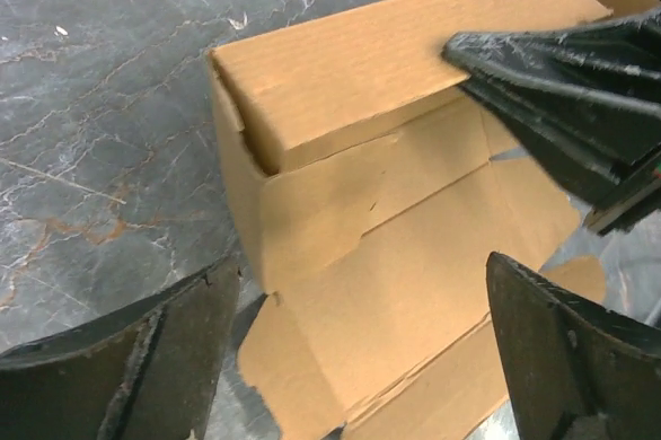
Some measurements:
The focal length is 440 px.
Along the tool axis, the box at pixel (x=344, y=182) sits beyond the tool tip by 4.0 centimetres.
The horizontal offset in the image from the tool tip to the box at pixel (x=344, y=182) is 0.7 centimetres to the left.
